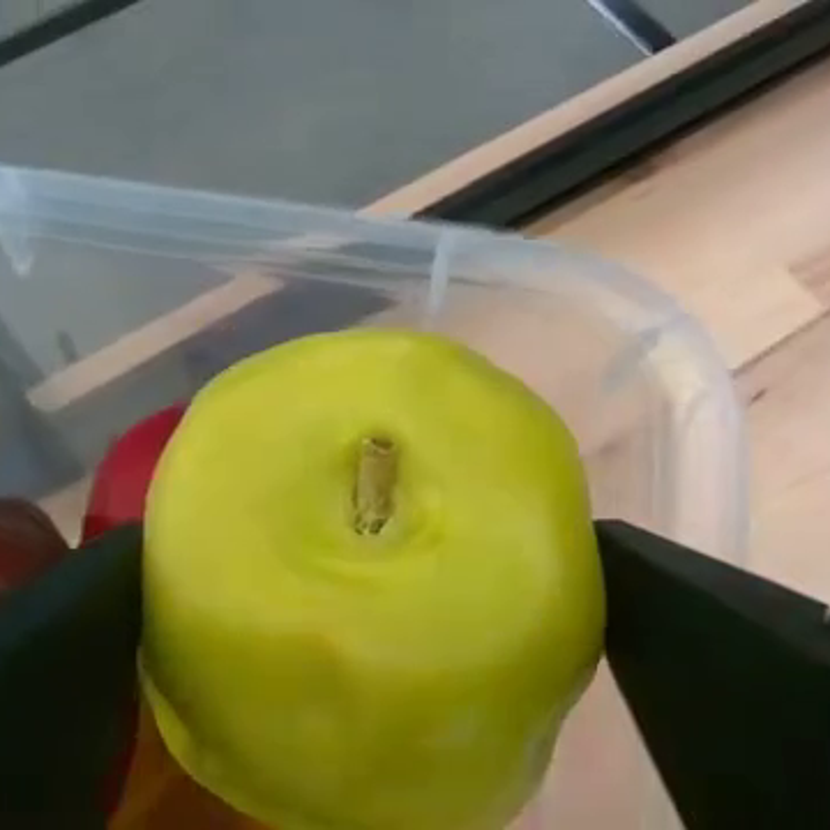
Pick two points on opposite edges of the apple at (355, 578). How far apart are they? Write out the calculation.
Actual span ≈ 5.7 cm
Opposite edges: (144, 578), (602, 578)
Span in pixels = 602 - 144 = 458 px
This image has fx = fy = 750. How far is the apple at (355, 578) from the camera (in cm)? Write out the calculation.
Distance = focal length × actual span / span in pixels = 750 × 5.7 / 458 = 9.3 cm
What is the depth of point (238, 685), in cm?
8.7
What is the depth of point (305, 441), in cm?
9.6
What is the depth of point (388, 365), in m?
0.100
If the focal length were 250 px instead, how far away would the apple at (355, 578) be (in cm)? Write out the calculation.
Distance = focal length × actual span / span in pixels = 250 × 5.7 / 458 = 3.1 cm
